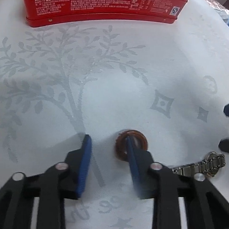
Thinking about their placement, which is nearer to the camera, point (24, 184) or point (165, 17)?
point (24, 184)

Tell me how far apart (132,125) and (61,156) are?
7.1 cm

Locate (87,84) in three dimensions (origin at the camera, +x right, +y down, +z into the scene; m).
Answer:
(-0.027, -0.030, 0.141)

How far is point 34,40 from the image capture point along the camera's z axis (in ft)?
0.466

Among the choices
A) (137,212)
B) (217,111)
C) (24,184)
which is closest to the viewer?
(24,184)

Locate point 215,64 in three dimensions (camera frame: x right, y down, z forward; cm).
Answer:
(18.4, -8.6, 20.6)

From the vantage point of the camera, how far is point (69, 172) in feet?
0.254

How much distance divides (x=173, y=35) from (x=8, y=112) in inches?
9.96

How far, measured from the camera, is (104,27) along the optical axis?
0.557ft

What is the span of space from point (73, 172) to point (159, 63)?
158 mm

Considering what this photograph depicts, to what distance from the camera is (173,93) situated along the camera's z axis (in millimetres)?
162

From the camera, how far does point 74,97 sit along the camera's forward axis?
5.27 inches

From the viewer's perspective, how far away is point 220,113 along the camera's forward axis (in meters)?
0.174

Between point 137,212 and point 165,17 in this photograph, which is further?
point 165,17

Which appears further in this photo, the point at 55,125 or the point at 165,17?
the point at 165,17

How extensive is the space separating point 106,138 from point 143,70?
0.089 meters

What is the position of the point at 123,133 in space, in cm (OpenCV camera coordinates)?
(0.8, 1.7, 12.8)

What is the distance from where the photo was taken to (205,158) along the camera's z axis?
14.2 centimetres

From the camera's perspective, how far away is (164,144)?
141 mm

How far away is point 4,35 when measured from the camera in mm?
134

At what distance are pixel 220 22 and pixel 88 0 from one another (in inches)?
17.44

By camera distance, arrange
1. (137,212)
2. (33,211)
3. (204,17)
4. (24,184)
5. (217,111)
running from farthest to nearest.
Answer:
1. (204,17)
2. (217,111)
3. (137,212)
4. (33,211)
5. (24,184)

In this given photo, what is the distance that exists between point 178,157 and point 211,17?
43.0cm
